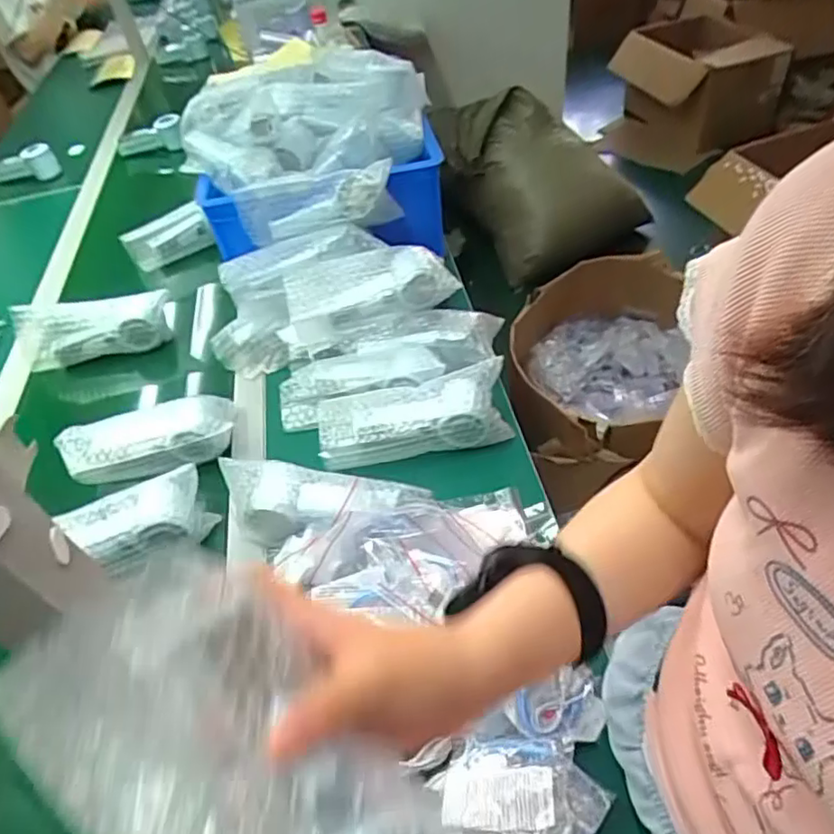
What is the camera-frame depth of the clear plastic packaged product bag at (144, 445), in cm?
73.7
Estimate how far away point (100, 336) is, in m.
0.86
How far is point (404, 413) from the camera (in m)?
0.67
